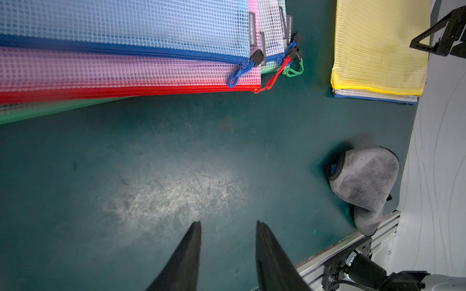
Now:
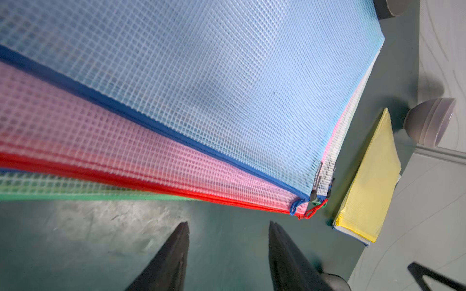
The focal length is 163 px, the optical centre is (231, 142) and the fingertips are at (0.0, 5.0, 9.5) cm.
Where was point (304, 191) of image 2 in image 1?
[239, 54]
